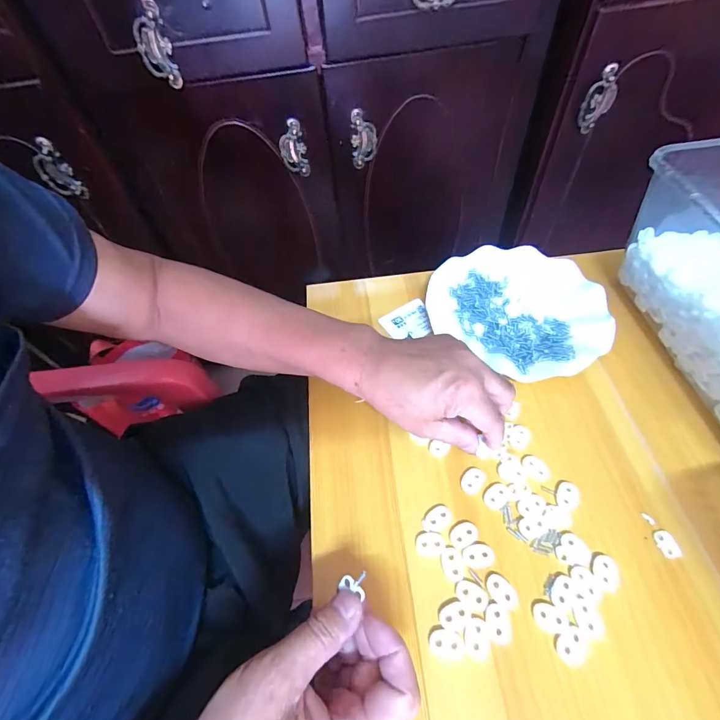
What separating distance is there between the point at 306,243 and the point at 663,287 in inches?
21.06

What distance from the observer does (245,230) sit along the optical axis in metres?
0.68

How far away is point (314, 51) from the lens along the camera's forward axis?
533 mm

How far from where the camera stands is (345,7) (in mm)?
484

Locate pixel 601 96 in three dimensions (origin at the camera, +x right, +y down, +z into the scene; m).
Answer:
(0.355, -0.387, 0.569)

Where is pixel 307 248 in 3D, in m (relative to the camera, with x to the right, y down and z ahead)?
(-0.099, -0.205, 0.712)

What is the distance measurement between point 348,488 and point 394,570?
0.07 meters

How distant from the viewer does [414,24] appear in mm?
504

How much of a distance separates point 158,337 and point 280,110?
41.8 centimetres

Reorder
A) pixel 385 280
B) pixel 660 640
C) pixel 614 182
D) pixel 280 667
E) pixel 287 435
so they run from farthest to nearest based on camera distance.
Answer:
pixel 614 182 > pixel 385 280 > pixel 287 435 > pixel 660 640 > pixel 280 667

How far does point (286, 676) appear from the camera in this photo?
0.21 m

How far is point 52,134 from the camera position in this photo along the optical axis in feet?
1.70

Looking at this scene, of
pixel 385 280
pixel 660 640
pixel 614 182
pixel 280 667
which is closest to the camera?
pixel 280 667

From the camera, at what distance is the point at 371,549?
0.31 m

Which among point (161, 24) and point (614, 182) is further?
point (614, 182)

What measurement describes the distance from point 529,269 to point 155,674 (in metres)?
0.52

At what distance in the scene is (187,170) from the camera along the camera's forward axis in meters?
0.61

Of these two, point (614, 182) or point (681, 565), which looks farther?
point (614, 182)

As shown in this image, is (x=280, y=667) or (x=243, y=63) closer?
(x=280, y=667)

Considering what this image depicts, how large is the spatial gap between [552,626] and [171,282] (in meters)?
0.40

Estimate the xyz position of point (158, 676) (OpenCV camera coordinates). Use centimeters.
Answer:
(-15.7, 24.6, 29.9)

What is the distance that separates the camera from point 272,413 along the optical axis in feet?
1.51

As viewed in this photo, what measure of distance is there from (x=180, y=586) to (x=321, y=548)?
127 millimetres
